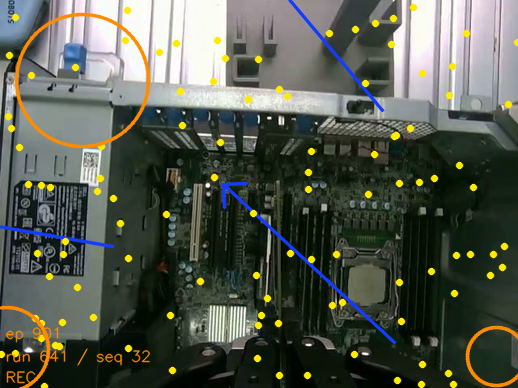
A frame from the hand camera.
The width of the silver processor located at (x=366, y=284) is 0.044 metres.
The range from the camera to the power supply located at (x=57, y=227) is 0.218 metres.
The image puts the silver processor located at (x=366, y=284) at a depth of 0.366 metres.
